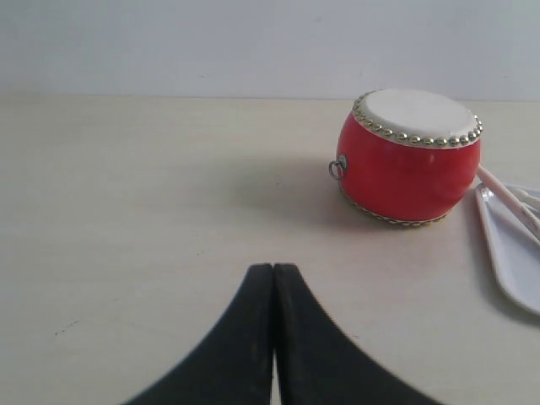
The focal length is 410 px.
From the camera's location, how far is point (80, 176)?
18.46 inches

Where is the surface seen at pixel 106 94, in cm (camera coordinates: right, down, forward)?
(-25.5, -13.9, 65.8)

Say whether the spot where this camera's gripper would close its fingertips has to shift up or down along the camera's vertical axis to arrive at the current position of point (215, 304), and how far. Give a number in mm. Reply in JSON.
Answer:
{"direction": "down", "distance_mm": 64}

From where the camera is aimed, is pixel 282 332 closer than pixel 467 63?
Yes

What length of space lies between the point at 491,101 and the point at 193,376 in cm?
78.3

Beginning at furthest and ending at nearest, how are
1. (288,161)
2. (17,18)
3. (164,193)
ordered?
(17,18) > (288,161) > (164,193)

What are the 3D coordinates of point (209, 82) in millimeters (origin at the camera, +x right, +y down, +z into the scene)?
(-94, -161, 662)

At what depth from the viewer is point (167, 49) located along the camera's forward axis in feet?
2.051

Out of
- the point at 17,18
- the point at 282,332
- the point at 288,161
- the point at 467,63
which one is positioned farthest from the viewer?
the point at 467,63

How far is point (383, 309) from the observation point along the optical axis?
33.8cm

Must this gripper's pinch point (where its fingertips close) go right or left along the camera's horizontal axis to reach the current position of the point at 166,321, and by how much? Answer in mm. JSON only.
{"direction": "left", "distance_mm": 79}

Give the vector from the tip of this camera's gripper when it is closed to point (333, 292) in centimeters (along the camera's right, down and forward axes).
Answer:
(5.3, 5.9, 23.0)

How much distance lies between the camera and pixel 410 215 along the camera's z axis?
41.0cm

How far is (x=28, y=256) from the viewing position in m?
0.365

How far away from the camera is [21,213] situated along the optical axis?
0.412m

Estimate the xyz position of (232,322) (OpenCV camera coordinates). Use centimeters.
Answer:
(-0.7, 2.8, 8.5)

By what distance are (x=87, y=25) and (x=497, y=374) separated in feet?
2.058

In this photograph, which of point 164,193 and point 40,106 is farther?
point 40,106

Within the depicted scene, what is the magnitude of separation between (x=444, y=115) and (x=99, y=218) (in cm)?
34.9

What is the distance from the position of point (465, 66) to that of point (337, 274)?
19.46 inches

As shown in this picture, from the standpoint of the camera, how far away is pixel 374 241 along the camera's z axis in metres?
0.405

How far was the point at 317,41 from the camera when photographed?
640 mm

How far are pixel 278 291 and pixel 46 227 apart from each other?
0.366 m

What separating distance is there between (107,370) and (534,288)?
351 mm

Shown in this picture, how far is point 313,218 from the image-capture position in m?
0.429

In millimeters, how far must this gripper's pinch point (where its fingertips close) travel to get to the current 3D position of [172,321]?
223

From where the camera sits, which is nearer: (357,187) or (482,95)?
(357,187)
